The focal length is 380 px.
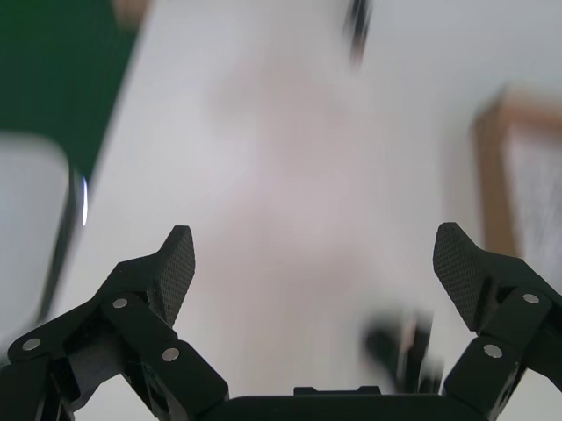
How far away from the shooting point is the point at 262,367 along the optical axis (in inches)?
11.86

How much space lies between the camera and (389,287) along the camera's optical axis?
0.347 meters

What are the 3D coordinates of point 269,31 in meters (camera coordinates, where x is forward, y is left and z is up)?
(0.452, 0.014, 0.211)

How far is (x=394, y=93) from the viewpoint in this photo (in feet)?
1.460

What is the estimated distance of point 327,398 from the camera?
0.067 m

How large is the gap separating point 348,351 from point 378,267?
0.082 meters

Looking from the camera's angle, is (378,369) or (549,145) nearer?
(378,369)

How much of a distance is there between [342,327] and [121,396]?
0.179m

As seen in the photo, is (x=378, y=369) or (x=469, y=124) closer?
(x=378, y=369)

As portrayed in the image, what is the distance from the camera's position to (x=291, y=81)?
0.425m

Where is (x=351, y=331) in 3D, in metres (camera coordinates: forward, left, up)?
(0.325, -0.061, -0.103)

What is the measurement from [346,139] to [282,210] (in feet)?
0.370

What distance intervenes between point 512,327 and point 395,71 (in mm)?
433

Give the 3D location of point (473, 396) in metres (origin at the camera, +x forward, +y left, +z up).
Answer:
(0.067, -0.035, -0.033)

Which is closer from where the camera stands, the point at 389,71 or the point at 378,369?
the point at 378,369

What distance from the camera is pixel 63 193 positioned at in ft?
1.187

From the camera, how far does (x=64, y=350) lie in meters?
0.085

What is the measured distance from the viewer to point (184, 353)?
3.11 inches

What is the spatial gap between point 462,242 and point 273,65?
35.7cm

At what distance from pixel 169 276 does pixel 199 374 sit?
48 mm

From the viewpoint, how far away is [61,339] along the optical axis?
8.7 cm
